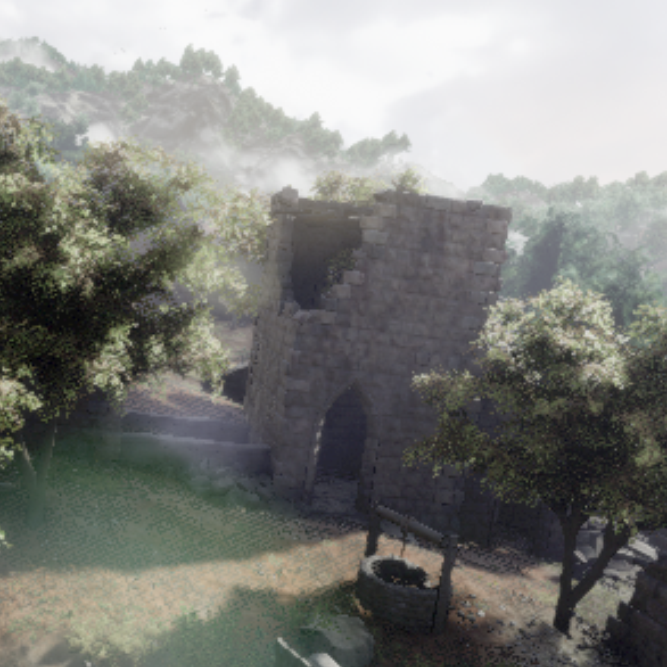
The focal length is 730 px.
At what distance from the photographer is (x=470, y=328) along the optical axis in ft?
75.6

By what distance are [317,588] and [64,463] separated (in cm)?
775

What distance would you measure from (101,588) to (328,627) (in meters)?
4.38

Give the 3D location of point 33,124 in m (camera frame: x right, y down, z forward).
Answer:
(-5.75, -3.98, 13.12)

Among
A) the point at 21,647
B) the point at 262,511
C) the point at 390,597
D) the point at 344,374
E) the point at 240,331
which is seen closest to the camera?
the point at 21,647

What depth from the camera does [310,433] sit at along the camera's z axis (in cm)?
2190

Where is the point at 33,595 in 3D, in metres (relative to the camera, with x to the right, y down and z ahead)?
(-5.52, 4.82, 12.53)

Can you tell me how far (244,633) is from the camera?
43.0ft

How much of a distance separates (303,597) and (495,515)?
445 inches

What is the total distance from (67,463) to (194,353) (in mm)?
6390

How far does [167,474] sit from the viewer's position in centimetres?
2105

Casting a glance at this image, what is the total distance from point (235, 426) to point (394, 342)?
270 inches

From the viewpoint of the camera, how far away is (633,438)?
47.5 feet

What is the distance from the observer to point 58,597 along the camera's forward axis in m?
12.5

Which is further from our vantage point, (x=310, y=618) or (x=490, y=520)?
(x=490, y=520)

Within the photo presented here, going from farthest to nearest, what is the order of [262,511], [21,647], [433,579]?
[262,511] > [433,579] > [21,647]

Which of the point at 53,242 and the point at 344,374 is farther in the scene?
the point at 344,374

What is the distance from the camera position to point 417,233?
73.0ft

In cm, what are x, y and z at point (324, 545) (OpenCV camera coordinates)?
(-35, 526, 1820)

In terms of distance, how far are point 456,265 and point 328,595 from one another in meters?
10.8

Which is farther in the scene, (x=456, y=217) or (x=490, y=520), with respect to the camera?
(x=490, y=520)

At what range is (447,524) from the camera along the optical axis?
23.6 metres

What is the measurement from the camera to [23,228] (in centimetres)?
1157
